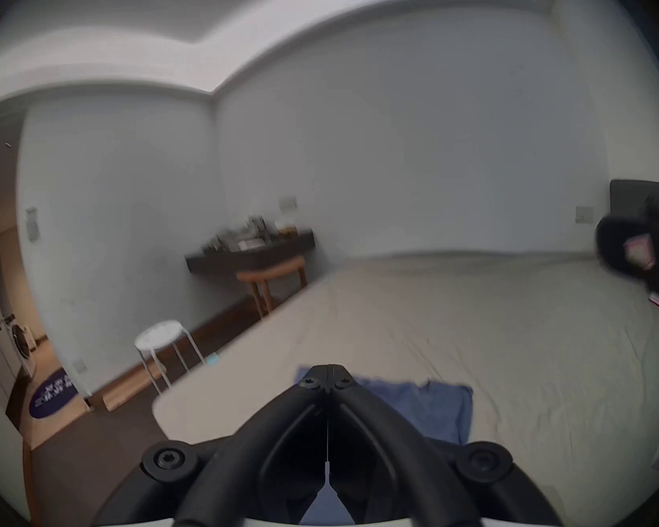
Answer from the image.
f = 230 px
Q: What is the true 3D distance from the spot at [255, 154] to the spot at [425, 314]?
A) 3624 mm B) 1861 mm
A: B
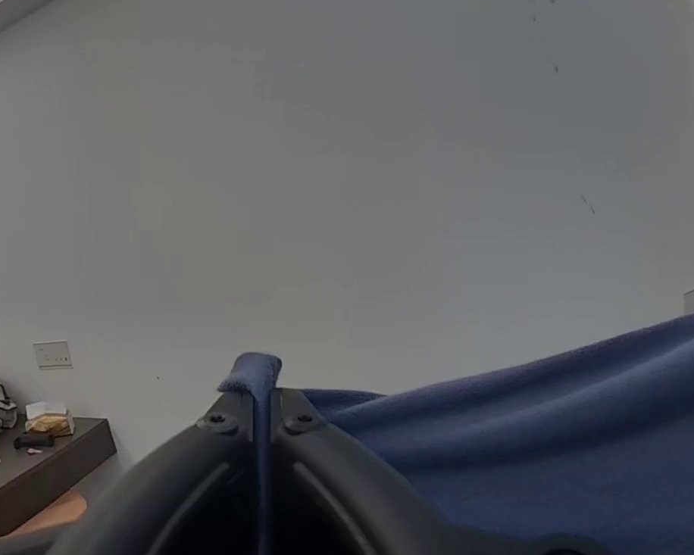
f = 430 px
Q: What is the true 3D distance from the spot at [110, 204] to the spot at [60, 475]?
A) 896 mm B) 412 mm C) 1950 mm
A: A
